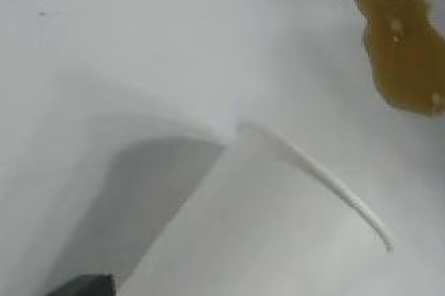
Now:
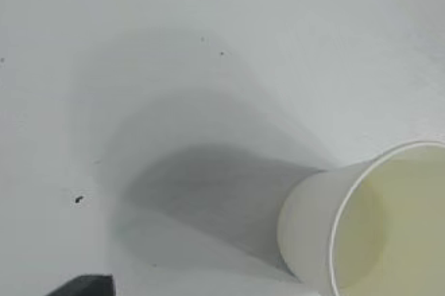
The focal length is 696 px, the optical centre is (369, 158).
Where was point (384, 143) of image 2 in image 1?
[274, 98]
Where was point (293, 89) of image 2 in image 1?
[149, 49]
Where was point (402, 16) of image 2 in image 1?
out of view
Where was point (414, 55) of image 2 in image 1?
out of view
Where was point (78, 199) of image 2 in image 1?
out of view
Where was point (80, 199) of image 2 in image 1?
out of view
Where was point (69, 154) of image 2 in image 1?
out of view
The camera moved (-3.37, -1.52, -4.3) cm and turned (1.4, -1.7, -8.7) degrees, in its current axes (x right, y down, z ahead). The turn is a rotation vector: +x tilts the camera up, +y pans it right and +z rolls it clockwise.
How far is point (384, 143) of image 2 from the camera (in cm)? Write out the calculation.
Same point in image 1: (274, 98)
Lens distortion: small
Corrected for the turn = (274, 98) rotated by (-1.4, 1.7, 8.7) degrees = (304, 103)
Disparity in x = 304 − 384 = -80 px
Pixels from centre = 304 − 369 = -65 px
Depth = (focal length × move right − pixels from centre × move ahead) ÷ disparity = (696 × (-3.37) − (-65) × (-4.3)) ÷ (-80) = (-2345.52 − 279.5) ÷ (-80) = -2625.02 ÷ (-80) = 32.8 cm
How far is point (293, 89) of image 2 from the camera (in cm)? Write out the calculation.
Same point in image 1: (149, 49)
Lens distortion: small
Corrected for the turn = (149, 49) rotated by (-1.4, 1.7, 8.7) degrees = (190, 37)
Disparity in x = 190 − 293 = -103 px
Pixels from centre = 190 − 369 = -179 px
Depth = (focal length × move right − pixels from centre × move ahead) ÷ disparity = (696 × (-3.37) − (-179) × (-4.3)) ÷ (-103) = (-2345.52 − 769.7) ÷ (-103) = -3115.22 ÷ (-103) = 30.2 cm
